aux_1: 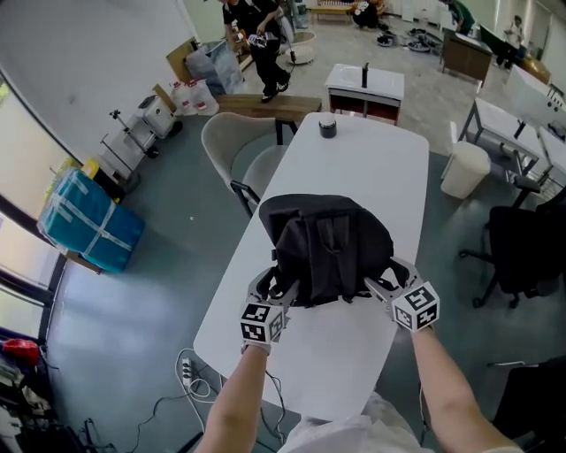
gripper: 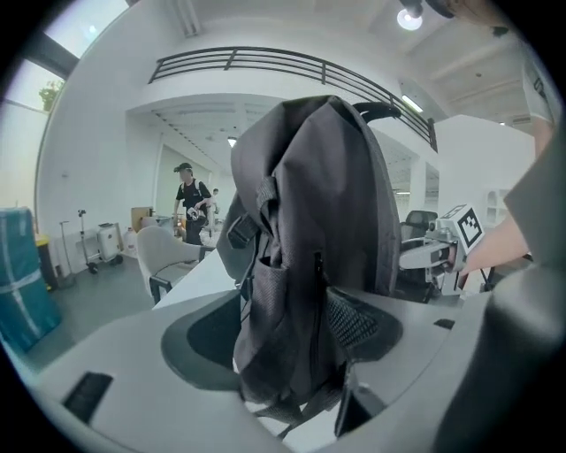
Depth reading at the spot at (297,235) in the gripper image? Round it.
Approx. 8 cm.
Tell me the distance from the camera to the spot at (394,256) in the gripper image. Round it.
Approx. 8 cm.
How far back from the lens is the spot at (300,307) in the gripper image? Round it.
Approx. 8 cm.
